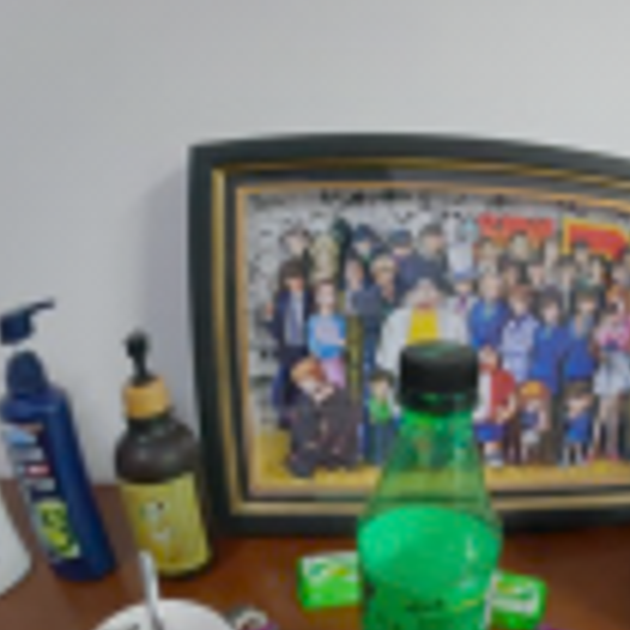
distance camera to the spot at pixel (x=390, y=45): 45.1 cm
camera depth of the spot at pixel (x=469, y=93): 45.5 cm
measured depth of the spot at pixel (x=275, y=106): 47.4 cm
